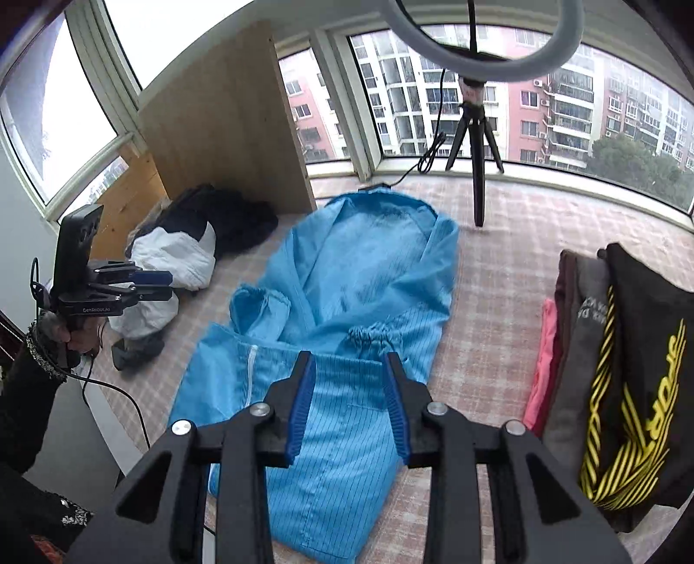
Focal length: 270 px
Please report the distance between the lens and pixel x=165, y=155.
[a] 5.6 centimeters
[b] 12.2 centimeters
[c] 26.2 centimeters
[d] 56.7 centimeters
d
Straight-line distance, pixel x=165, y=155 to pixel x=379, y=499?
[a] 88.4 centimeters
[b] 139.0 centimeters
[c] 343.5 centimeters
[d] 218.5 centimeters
a
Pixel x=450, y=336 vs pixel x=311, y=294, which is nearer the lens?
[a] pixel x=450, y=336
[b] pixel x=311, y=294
a
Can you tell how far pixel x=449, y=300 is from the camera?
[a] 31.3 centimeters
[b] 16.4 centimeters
a
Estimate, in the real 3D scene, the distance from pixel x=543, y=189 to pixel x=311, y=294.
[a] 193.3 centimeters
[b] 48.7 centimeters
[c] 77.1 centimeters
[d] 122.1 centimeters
b
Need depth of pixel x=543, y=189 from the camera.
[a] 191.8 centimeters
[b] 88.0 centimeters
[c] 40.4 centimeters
c
